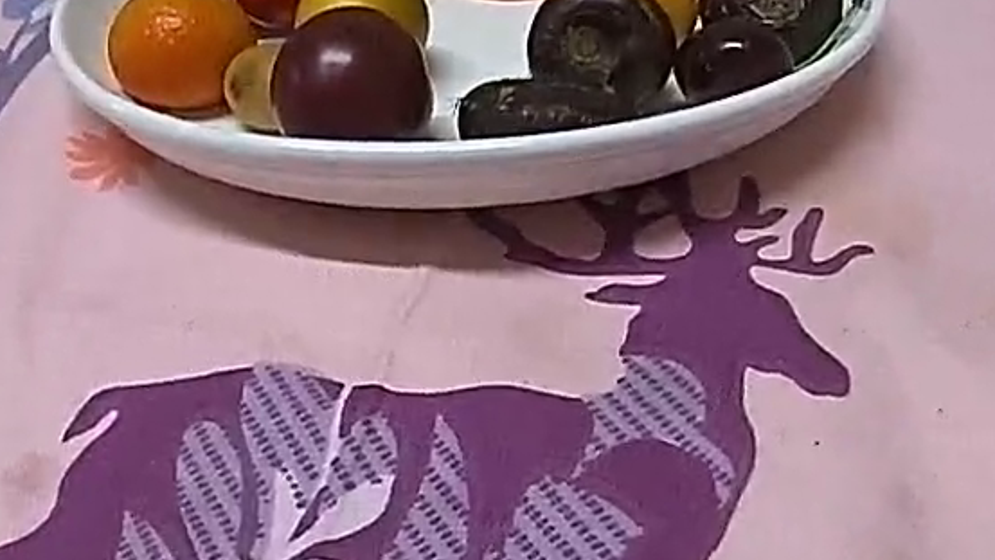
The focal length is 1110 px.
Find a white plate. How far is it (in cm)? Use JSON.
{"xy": [475, 33], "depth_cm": 34.6}
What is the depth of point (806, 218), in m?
0.268
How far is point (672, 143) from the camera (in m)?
0.244
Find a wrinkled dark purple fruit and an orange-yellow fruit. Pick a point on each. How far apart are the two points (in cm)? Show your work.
Wrinkled dark purple fruit: pixel (594, 33), depth: about 28.2 cm
Orange-yellow fruit: pixel (175, 33), depth: about 29.3 cm
Gap in the image plane: about 11.5 cm
Depth gap = 29.3 - 28.2 = 1.1 cm
Distance = sqrt(gap in the image plane^2 + depth gap^2) = sqrt(11.5^2 + 1.1^2) = 11.6 cm
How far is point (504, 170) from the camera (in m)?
0.238
